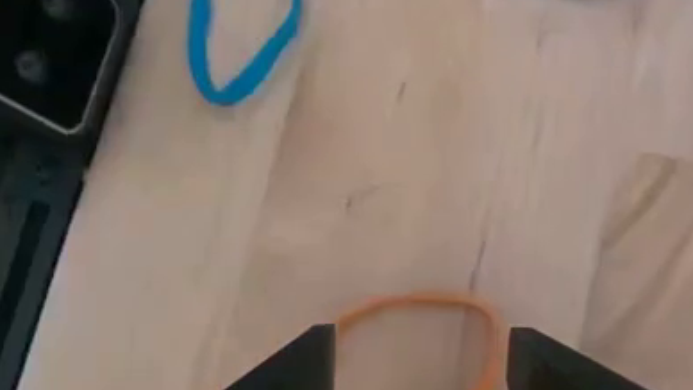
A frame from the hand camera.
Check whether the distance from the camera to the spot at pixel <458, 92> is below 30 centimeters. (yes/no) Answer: yes
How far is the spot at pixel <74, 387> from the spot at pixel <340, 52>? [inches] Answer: Approximately 4.9 inches.
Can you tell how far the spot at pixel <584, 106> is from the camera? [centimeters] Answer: It's 15.6 centimeters away.
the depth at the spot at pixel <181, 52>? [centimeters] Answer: About 18.6 centimeters.
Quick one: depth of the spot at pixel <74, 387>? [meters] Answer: Roughly 0.167 meters from the viewpoint.
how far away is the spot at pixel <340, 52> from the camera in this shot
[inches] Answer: Looks like 6.9 inches.
